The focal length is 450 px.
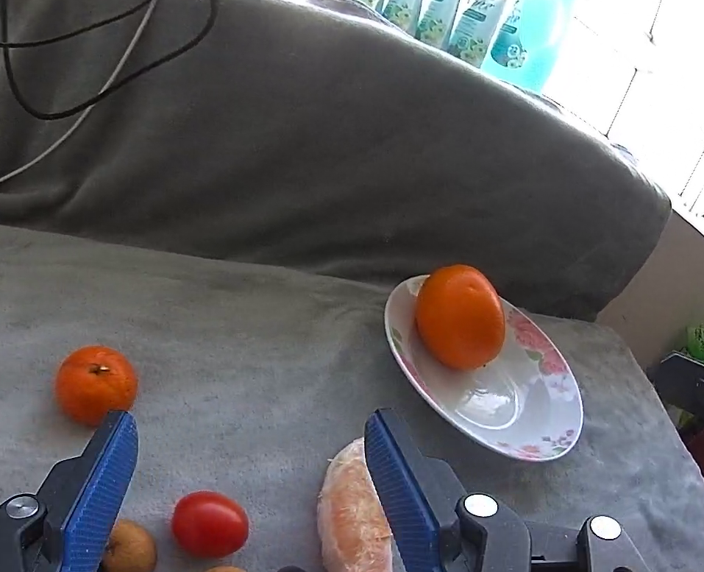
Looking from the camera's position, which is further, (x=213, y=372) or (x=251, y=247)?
(x=251, y=247)

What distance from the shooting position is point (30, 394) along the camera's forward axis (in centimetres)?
18.2

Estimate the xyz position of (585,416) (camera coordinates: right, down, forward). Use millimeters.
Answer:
(224, 115, 371)

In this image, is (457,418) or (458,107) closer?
(457,418)

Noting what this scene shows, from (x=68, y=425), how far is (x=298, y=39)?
0.914 feet

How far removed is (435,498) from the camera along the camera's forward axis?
8.2 centimetres

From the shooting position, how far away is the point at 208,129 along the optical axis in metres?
0.30

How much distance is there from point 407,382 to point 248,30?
0.862ft

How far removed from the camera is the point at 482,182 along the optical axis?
390 millimetres

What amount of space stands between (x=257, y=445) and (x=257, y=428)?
0.01m

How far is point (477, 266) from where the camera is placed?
0.45 m

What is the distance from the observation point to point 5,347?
19.2 cm

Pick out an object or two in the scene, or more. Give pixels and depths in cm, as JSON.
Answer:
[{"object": "tomato", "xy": [210, 523], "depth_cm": 15.9}, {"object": "peeled segment", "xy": [352, 554], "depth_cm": 17.7}]

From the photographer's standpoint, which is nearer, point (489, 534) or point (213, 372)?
point (489, 534)

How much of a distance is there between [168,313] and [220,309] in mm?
36

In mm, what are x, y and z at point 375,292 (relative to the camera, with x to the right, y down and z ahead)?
(20, 5, 374)

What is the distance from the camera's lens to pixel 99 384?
0.18m

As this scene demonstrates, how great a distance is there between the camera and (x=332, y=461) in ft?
0.74
